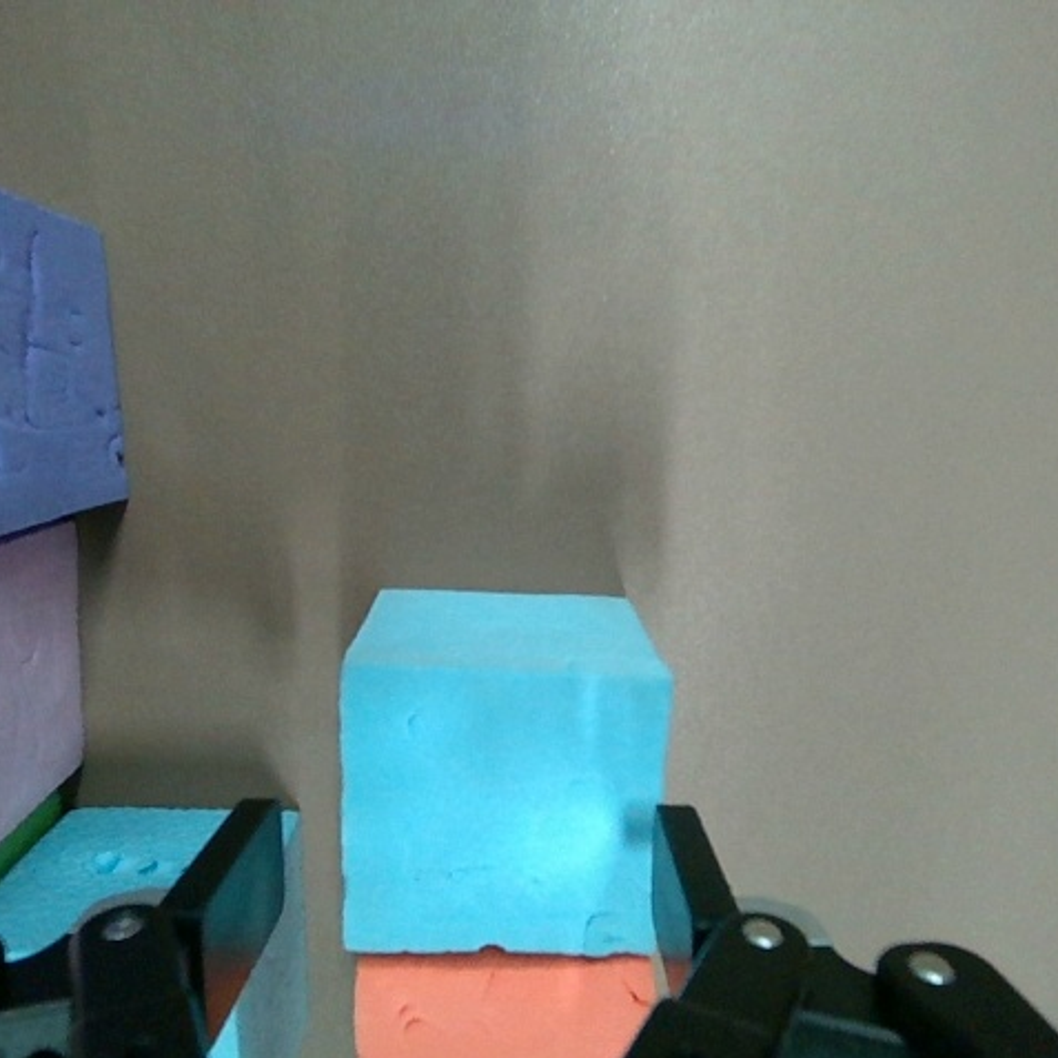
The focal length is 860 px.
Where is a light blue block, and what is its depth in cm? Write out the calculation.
Location: (506, 719)
Opposite edges: (344, 771), (661, 774)
Apparent size = √((661 - 344)² + (774 - 771)²) = 317 px
Real size ≈ 5.6 cm
Distance from the camera = focal length · real size / apparent size = 860 · 5.6 / 317 = 15.2 cm
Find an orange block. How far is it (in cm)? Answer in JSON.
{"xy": [493, 1008], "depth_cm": 16.1}
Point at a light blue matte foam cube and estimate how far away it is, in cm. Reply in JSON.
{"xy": [127, 855], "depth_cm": 19.8}
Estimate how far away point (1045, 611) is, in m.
0.220
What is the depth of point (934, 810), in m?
0.229
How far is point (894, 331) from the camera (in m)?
0.206
